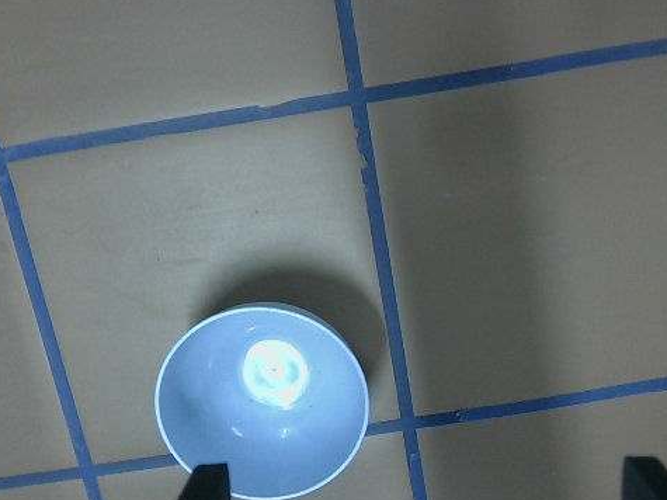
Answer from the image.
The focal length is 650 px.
### What distance separates the point at [454, 129] from the point at [302, 195], in centimetres?
11.0 cm

### The point at [10, 285] to the point at [645, 396], how far, in centimetres?
45.8 cm

### What's the z-distance of the point at [302, 195] from the camera, in centimetres?
43.8 cm

### So how far is the point at [179, 270] from the point at [49, 17], in centimetres?
17.9 cm

